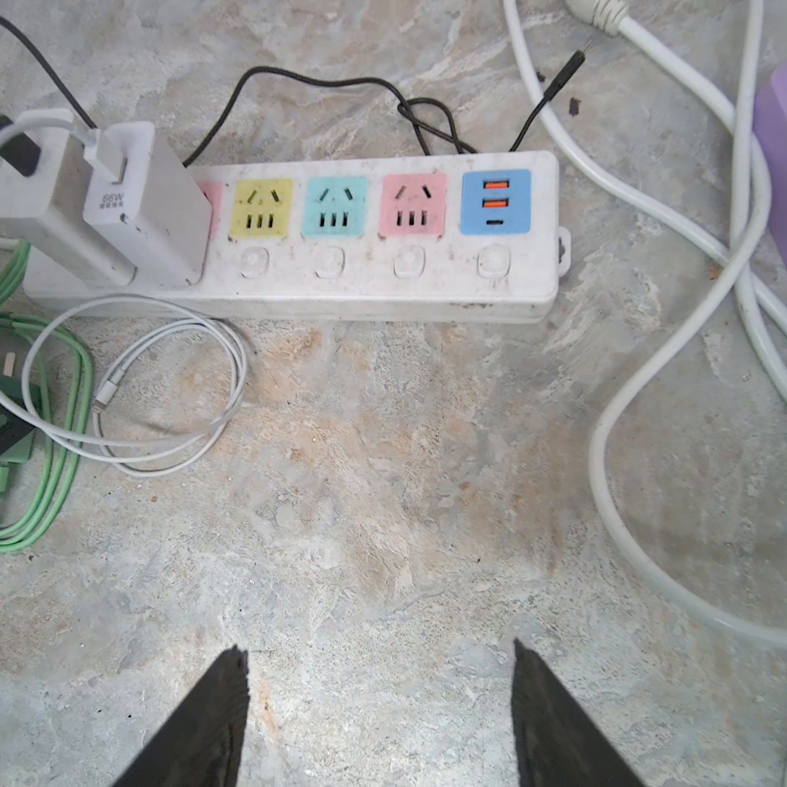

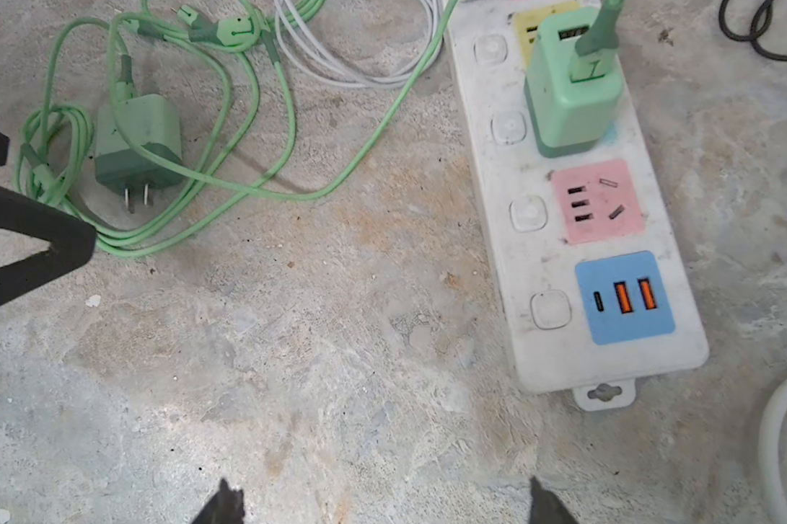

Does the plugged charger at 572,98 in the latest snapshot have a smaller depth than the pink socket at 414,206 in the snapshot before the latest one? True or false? true
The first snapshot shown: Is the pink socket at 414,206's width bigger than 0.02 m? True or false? true
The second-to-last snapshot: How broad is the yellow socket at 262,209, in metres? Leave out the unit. 0.033
